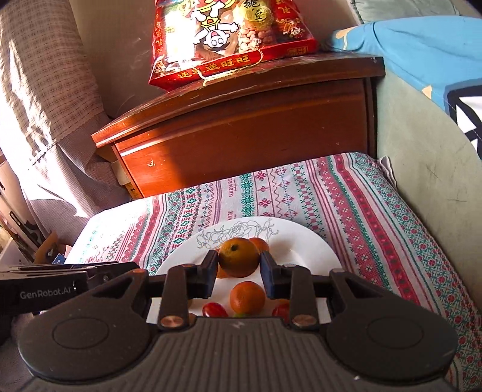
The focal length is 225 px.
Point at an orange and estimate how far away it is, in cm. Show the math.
Location: (239, 256)
Edges: (238, 237), (238, 275)
Span in pixels = 275 − 237 = 38 px
True span ≈ 2.5 cm
Distance = focal length × true span ÷ span in pixels = 225 × 2.5 ÷ 38 = 14.8 cm
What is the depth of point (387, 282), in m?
0.17
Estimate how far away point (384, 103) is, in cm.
25.7
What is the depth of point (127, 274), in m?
0.08
